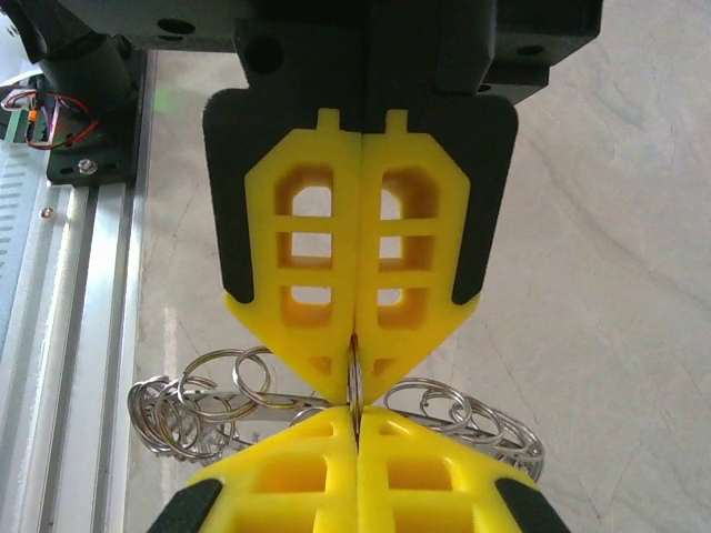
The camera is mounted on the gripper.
the point at [103, 117] depth from viewpoint	0.386 m
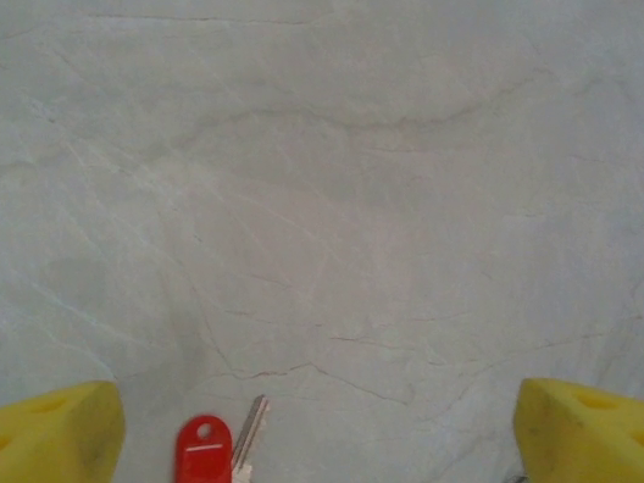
the point at [583, 156] depth from viewpoint	0.331 m
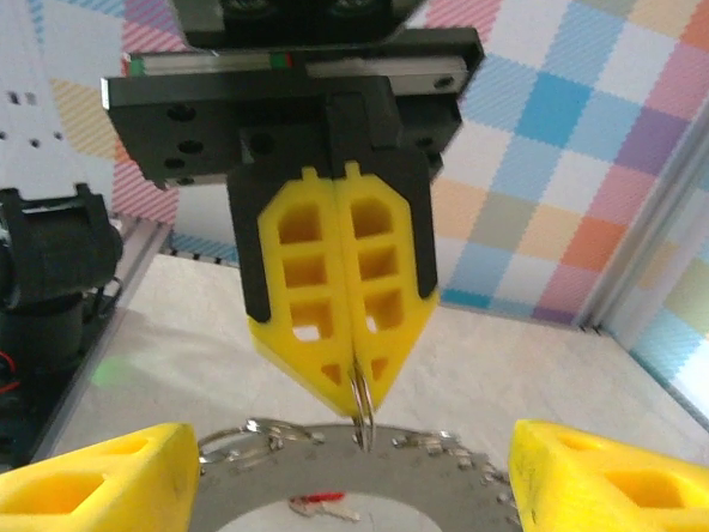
the point at [185, 100] depth from viewpoint	0.109 m
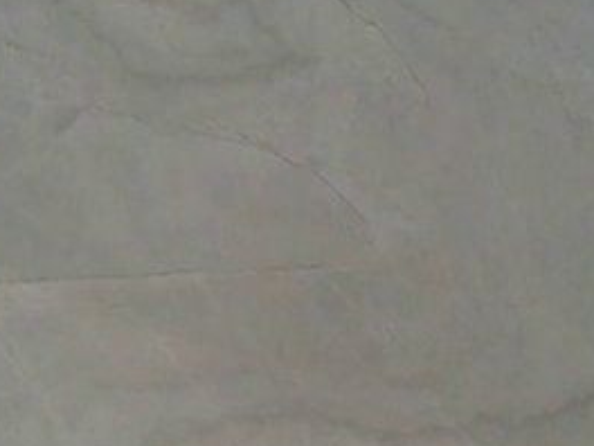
the point at [228, 161] depth from viewpoint	0.273 m
